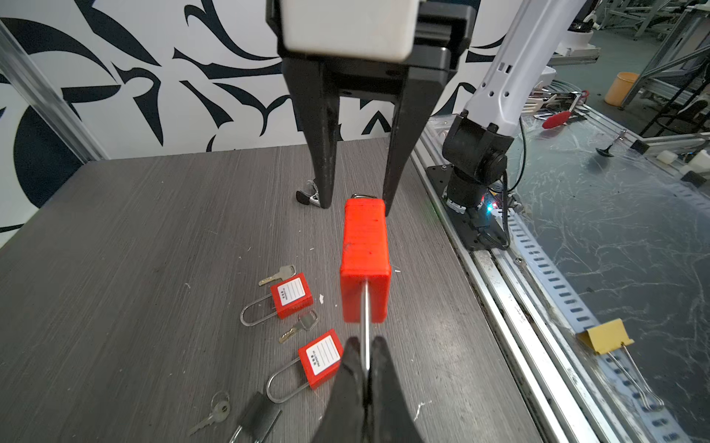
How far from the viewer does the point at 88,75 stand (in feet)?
1.625

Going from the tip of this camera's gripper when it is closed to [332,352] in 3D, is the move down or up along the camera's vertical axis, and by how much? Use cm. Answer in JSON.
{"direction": "down", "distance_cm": 9.5}

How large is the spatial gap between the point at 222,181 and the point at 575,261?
2.083 feet

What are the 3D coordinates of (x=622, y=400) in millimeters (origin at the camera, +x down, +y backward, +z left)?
(188, -262, -272)

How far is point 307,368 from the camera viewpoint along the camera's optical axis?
265 millimetres

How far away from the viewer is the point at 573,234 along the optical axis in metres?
0.410

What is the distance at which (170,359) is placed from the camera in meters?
0.288

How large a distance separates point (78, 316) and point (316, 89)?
0.438m

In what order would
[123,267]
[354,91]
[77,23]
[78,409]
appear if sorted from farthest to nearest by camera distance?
[77,23], [123,267], [78,409], [354,91]

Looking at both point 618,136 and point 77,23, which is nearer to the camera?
point 77,23

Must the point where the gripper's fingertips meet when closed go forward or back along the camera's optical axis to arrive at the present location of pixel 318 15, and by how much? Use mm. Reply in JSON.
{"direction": "back", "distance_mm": 39}

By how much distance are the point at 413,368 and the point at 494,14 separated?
2.179 feet

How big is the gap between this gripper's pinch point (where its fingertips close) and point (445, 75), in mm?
121

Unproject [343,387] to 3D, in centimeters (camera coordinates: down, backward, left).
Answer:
(4.6, -6.9, 0.6)

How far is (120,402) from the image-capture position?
26.1 cm

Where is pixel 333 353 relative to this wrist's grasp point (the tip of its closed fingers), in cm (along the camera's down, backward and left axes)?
(9.6, -18.1, 3.3)

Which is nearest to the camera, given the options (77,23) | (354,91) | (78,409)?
(354,91)

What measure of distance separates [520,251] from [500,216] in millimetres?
67

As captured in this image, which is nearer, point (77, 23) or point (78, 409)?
point (78, 409)

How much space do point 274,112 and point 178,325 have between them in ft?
1.522

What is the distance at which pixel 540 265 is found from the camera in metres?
0.374

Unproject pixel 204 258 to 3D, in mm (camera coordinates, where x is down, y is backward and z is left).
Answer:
(67, -381, 247)

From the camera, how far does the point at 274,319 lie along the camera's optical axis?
320mm

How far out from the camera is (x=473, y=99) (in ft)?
1.123

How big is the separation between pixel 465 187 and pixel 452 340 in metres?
0.222

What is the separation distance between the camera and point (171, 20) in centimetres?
46.2

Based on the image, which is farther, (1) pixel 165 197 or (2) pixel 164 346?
(1) pixel 165 197
